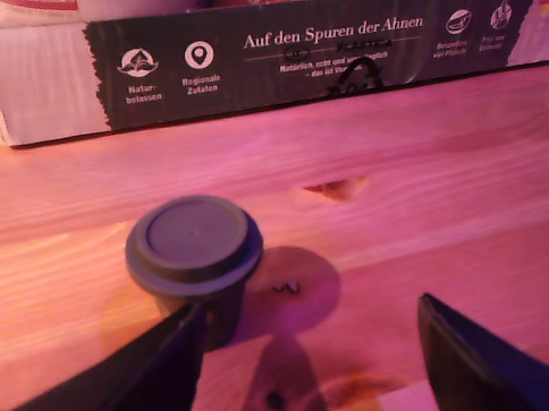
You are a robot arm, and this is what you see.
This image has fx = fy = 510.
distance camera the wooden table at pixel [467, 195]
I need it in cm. 21.4cm
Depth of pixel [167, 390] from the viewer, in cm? 10.6cm
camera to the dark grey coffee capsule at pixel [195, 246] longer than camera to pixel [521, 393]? Yep
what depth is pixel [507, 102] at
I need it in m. 0.270m
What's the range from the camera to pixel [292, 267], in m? 0.183m
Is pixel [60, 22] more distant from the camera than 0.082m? Yep
